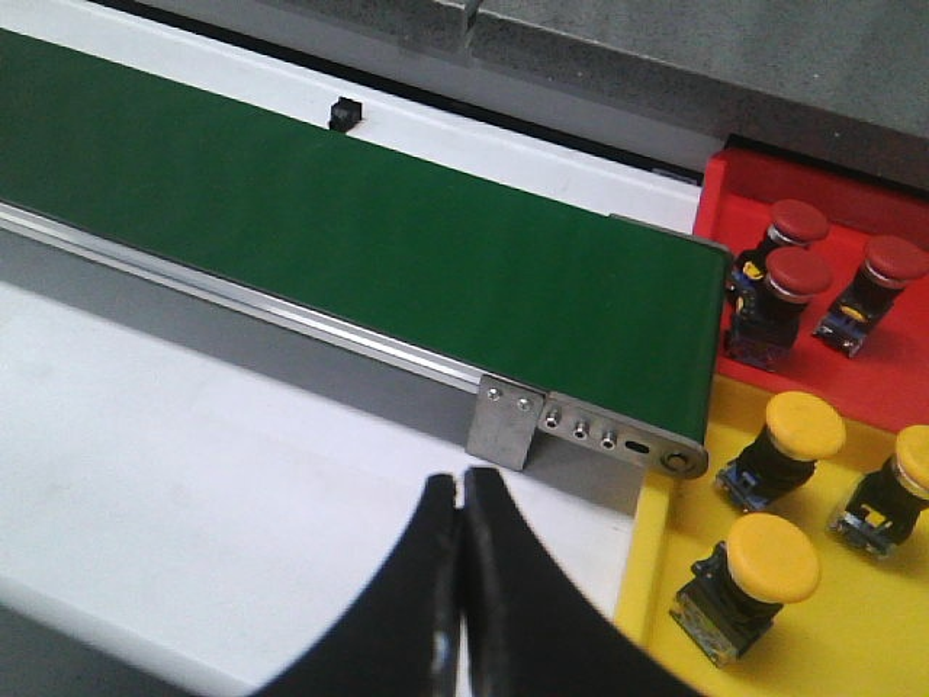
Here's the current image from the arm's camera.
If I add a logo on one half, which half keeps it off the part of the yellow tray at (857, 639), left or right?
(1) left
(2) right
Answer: 1
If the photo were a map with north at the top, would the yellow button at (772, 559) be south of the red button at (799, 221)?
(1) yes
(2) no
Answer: 1
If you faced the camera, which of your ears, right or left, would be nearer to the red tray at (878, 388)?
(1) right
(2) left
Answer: 2
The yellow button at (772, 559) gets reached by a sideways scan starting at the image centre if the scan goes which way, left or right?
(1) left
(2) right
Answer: 2
